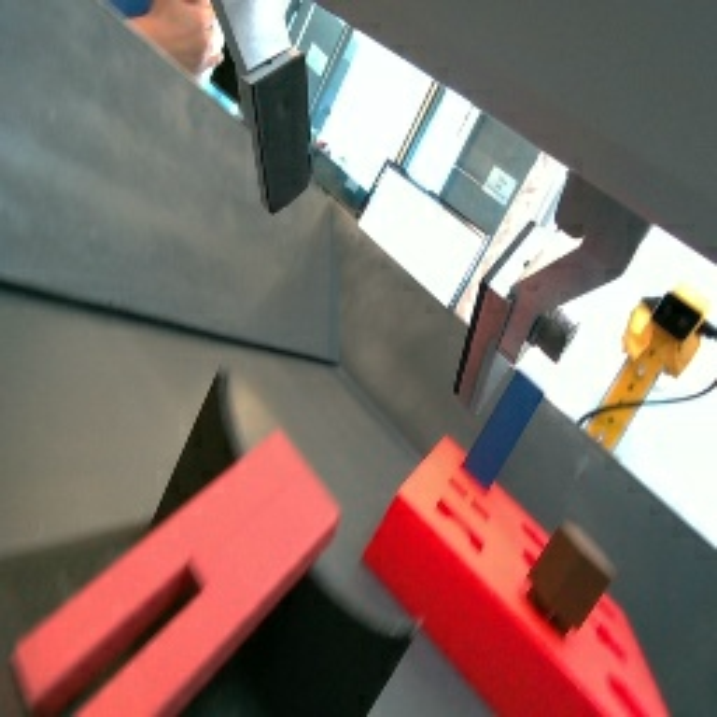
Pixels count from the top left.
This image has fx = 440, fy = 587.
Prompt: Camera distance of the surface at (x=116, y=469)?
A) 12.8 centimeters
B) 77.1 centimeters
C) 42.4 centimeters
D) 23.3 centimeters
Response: D)

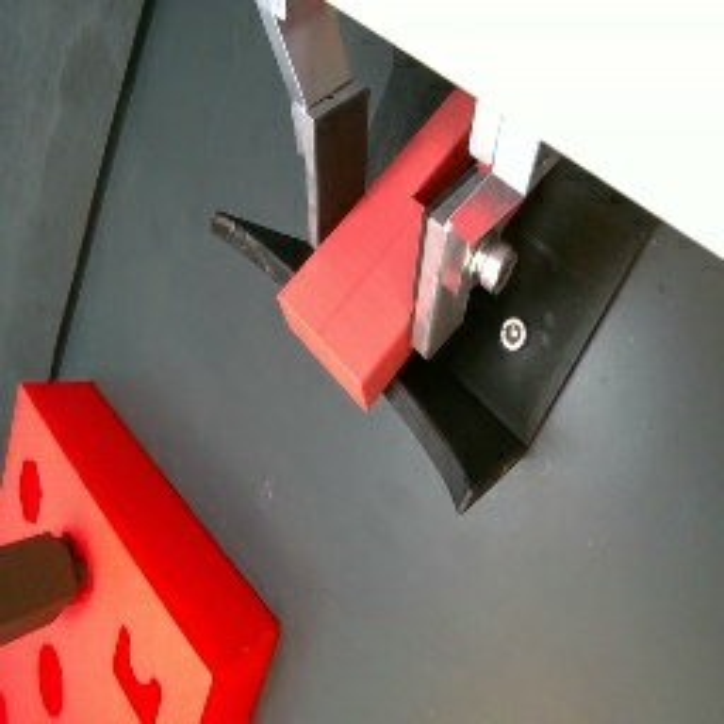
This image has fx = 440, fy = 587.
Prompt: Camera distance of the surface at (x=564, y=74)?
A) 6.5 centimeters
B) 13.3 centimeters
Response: A)

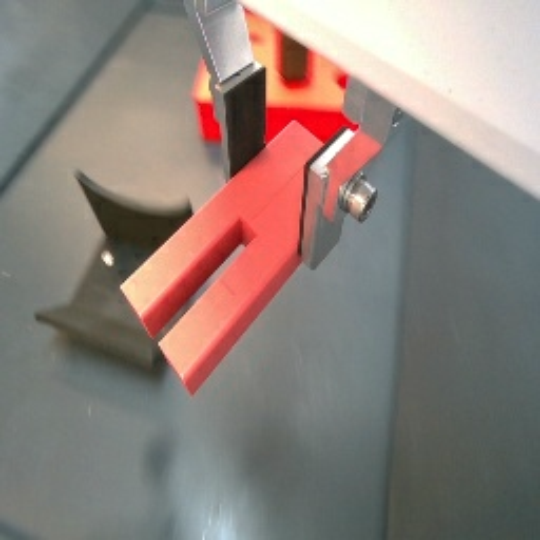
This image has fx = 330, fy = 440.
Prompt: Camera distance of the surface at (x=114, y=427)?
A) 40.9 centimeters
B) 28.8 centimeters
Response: B)

